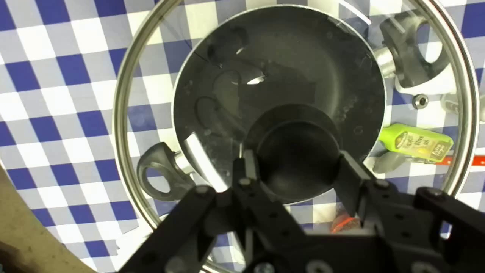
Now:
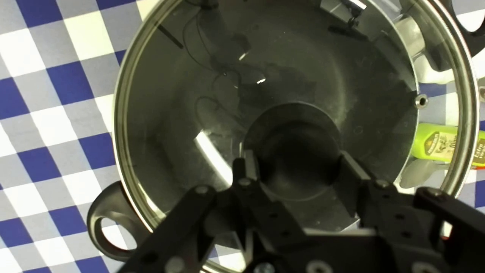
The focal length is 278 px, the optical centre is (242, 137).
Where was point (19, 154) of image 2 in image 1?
[78, 113]
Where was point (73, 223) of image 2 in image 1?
[112, 172]
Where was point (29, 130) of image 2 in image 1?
[88, 96]
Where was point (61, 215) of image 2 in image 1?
[104, 165]
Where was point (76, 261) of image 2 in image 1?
[111, 202]
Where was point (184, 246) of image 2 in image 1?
on the gripper
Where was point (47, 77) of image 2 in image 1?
[109, 57]
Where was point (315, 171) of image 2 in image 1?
moved
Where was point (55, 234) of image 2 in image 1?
[97, 180]
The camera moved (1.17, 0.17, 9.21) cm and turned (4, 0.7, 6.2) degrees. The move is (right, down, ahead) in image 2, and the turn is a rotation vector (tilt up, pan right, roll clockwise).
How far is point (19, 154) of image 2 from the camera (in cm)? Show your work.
In image 1: (78, 113)
Lens distortion: small
With the camera's turn undone = (78, 113) rotated by (-4, -0.7, -6.2) degrees = (73, 150)
Parallax in x = 73 - 19 = 54 px
Pixels from centre = 73 - 242 = -169 px
Depth = (focal length · move right - pixels from centre · move ahead) / parallax = (278 · 1.17 - (-169) · 9.21) / 54 = (325.26 - (-1556.49)) / 54 = 1881.75 / 54 = 34.8 cm
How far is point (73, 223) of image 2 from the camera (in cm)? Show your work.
In image 1: (112, 172)
Lens distortion: small
With the camera's turn undone = (112, 172) rotated by (-4, -0.7, -6.2) degrees = (112, 207)
Parallax in x = 112 - 73 = 39 px
Pixels from centre = 112 - 242 = -130 px
Depth = (focal length · move right - pixels from centre · move ahead) / parallax = (278 · 1.17 - (-130) · 9.21) / 39 = (325.26 - (-1197.3)) / 39 = 1522.56 / 39 = 39.0 cm
